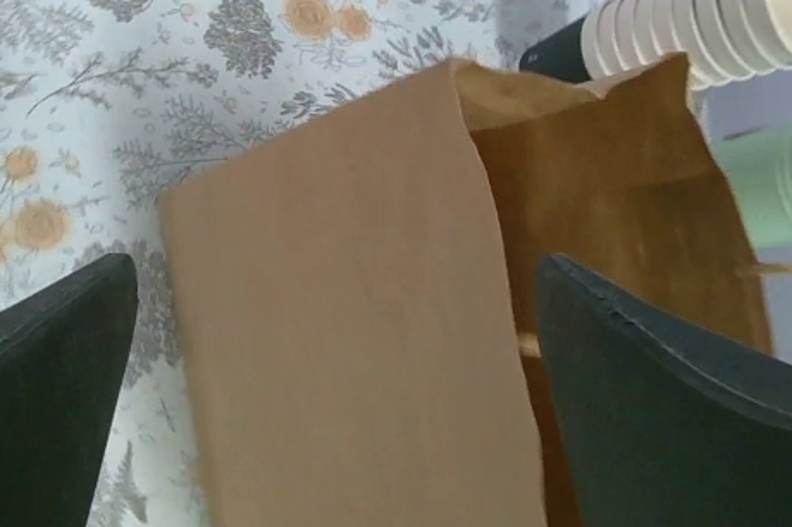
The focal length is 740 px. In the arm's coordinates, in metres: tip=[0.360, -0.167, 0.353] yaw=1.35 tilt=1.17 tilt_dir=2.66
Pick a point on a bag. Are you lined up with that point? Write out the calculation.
Bag: at (362, 235)
Spot straight below the gripper: (39, 307)
Gap right in the picture ≈ 0.076 m
Gap up in the picture ≈ 0.022 m
Picture right, in the arm's axes = (cos(yaw), sin(yaw)) = (cos(1.35), sin(1.35)) = (0.219, 0.976)
Picture up, in the arm's axes = (-sin(yaw), cos(yaw)) = (-0.976, 0.219)
Move = gap right * picture right + gap up * picture up = 0.076 * (0.219, 0.976) + 0.022 * (-0.976, 0.219) = (-0.005, 0.079) m
New position = tip + move = (0.360, -0.167) + (-0.005, 0.079) = (0.355, -0.088) m
Distance to move = sqrt((-0.005)^2 + 0.079^2) = 0.079 m
Lined up (within 0.02 m)? 0.079 >= 0.02, so no
